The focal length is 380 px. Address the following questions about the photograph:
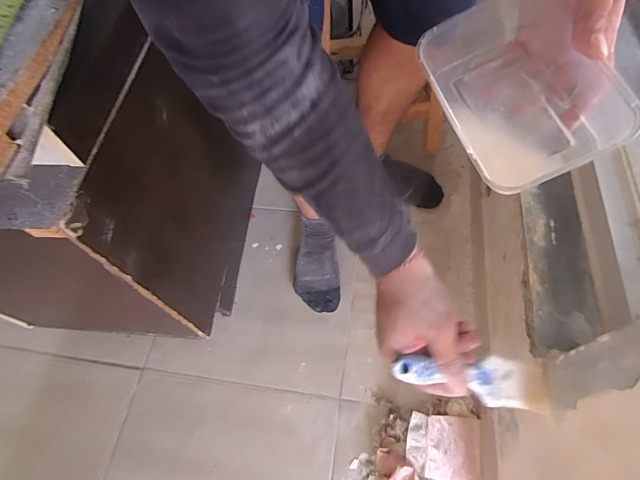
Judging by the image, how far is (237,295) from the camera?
0.822 meters

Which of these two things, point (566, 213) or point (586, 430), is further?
point (566, 213)

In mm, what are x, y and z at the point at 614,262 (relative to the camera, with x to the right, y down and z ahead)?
(351, 27, 458)

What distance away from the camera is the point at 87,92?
1.266ft

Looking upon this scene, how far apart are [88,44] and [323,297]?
55.6 centimetres

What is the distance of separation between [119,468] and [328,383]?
0.395 meters

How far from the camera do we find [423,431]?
0.620 m

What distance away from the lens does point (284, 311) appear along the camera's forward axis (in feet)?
2.647

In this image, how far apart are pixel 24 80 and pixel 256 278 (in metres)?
0.580

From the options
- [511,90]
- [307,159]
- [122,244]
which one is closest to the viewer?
[307,159]

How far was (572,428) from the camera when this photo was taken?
36.0 cm

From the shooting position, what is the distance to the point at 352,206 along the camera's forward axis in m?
0.337

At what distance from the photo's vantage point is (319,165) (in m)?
0.323

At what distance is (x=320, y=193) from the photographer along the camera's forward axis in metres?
0.338

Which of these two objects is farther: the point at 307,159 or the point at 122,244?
the point at 122,244

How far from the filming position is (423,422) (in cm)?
62.6

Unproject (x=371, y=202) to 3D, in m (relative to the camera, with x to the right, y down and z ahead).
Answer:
(0.046, -0.033, 0.339)

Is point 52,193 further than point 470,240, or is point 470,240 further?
point 470,240

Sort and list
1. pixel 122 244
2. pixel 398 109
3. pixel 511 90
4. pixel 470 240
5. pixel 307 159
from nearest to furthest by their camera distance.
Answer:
pixel 307 159, pixel 511 90, pixel 122 244, pixel 398 109, pixel 470 240

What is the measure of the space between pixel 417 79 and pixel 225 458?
0.740m

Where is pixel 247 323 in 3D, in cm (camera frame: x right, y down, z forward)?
(-15.1, 17.3, 79.7)

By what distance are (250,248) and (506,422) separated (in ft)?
1.926

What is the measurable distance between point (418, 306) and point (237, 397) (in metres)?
0.513
